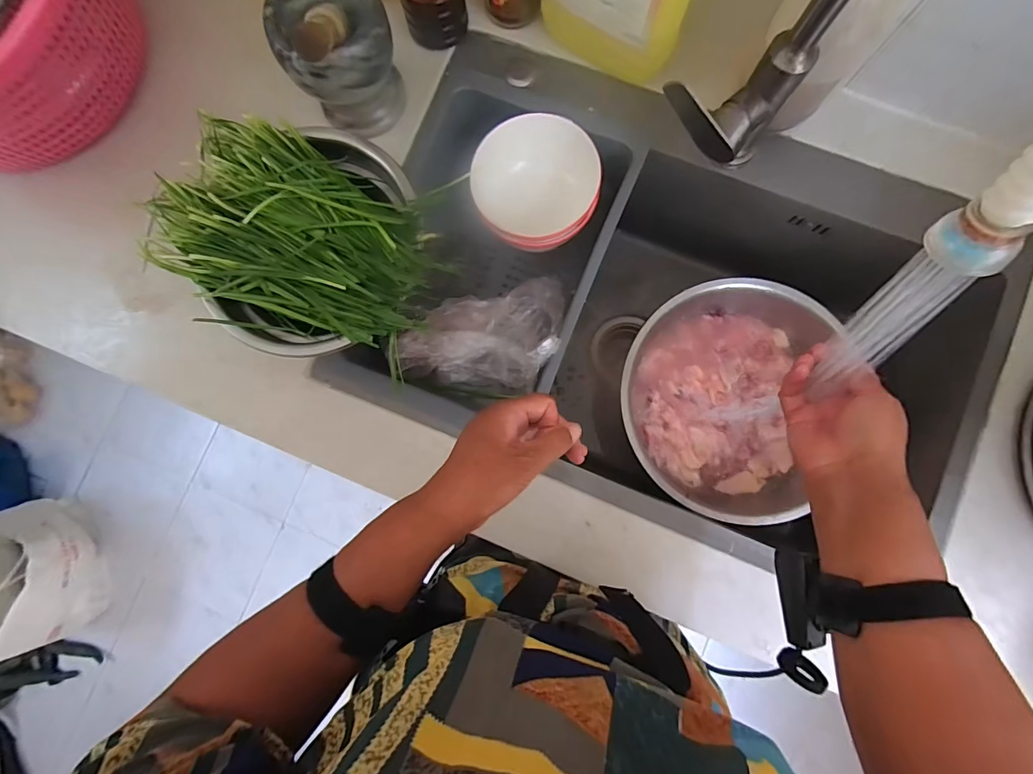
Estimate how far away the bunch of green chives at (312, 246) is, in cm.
40.2
